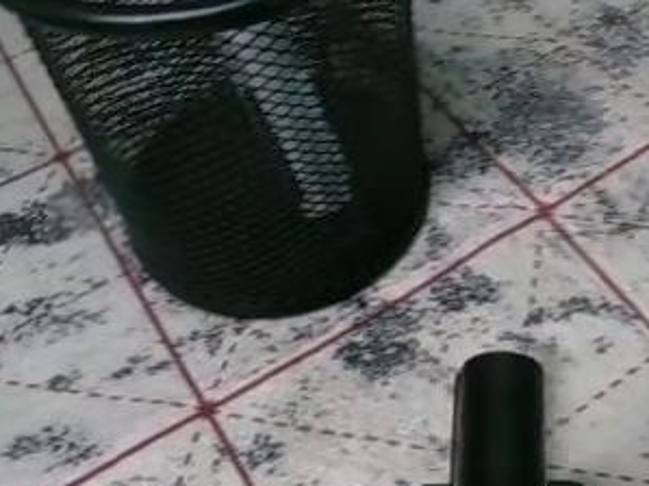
> Estimate depth: pixel (100, 365). Answer in a sentence.
It's about 21.9 cm away.
> Estimate depth: the pen holder at (270, 198). Answer in a sentence.
It's about 18.8 cm away.
> Estimate depth: pixel (454, 276). Answer in a sentence.
It's about 22.0 cm away.
> Estimate depth: pixel (37, 402). Answer in a sentence.
It's about 21.5 cm away.
> Estimate depth: pixel (159, 109). Answer in a sentence.
It's about 16.9 cm away.
> Estimate depth: pixel (187, 289). Answer in a sentence.
It's about 22.0 cm away.
> Which one is more in the foreground, pixel (252, 335) or pixel (40, 96)? Answer in a sentence.
Pixel (252, 335) is nearer the lens.
> how far apart pixel (100, 365) and the pen holder at (270, 198)
Tell me briefly.
Around 6.5 cm, point to point.
